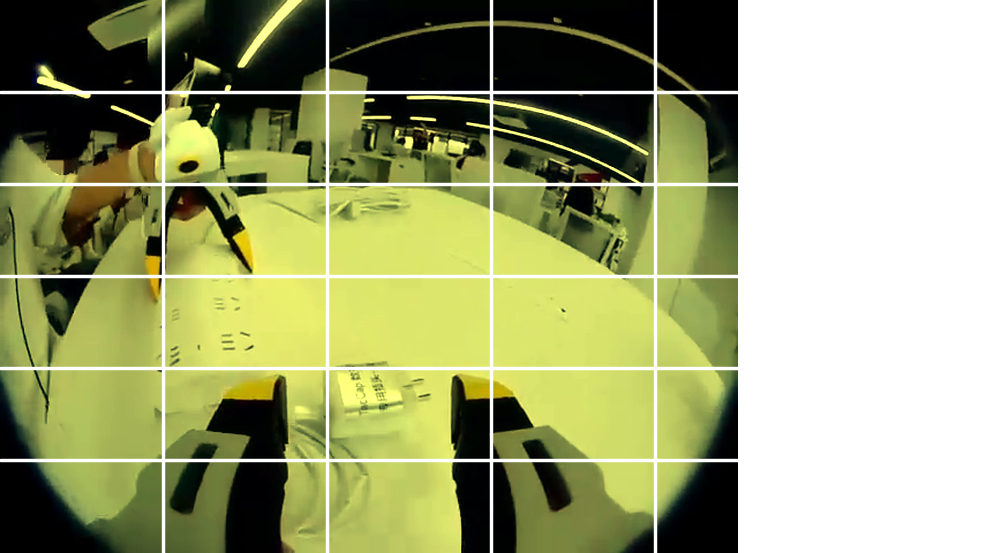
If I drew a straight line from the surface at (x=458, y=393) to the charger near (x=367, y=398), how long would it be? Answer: About 4.7 cm
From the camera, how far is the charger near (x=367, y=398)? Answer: About 11.4 cm
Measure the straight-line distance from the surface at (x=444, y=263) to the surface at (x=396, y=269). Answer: About 8.5 cm
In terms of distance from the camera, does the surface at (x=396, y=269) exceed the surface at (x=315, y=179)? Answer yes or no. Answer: No
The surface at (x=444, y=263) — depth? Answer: About 35.1 cm
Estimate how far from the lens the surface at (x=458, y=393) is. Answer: About 9.1 cm
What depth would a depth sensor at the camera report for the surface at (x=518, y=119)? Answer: About 330.4 cm
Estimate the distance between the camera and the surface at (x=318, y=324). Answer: About 21.0 cm
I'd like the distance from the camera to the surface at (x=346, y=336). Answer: About 20.1 cm
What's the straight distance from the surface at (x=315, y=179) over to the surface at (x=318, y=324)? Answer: About 410.4 cm
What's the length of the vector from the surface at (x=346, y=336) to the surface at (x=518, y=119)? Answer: About 522.3 cm
